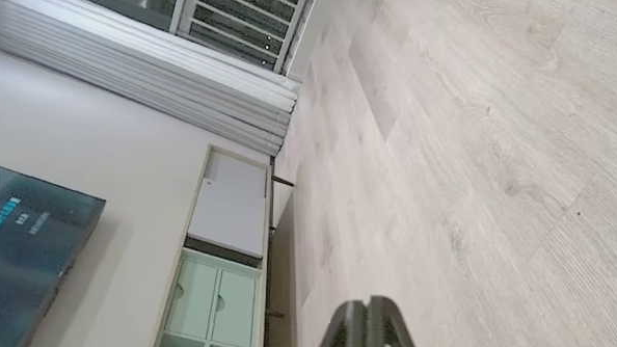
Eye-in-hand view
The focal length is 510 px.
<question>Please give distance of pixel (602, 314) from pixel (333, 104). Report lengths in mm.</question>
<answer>Around 2256 millimeters, point to point.</answer>
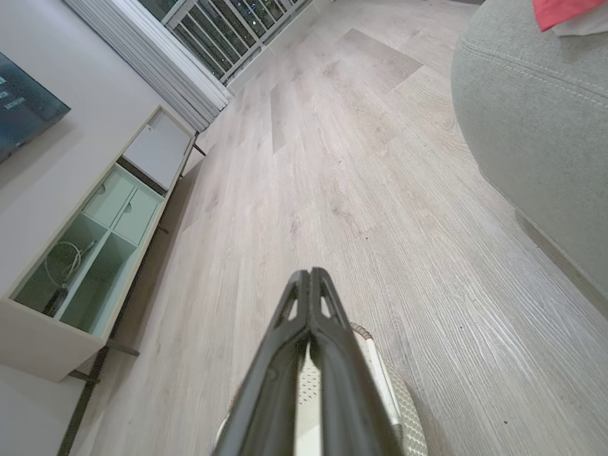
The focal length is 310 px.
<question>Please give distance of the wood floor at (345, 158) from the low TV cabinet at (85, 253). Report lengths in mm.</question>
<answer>Around 1271 millimeters, point to point.</answer>
